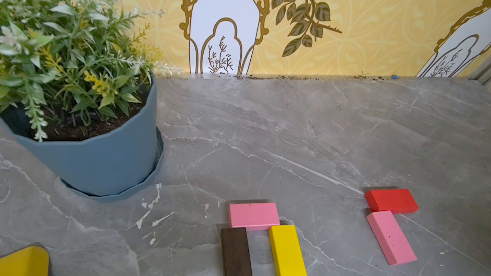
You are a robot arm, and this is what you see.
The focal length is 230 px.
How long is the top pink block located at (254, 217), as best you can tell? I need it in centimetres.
6.0 cm
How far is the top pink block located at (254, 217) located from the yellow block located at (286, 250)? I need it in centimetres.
5.0 cm
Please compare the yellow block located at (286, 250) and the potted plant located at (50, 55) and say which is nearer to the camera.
the potted plant
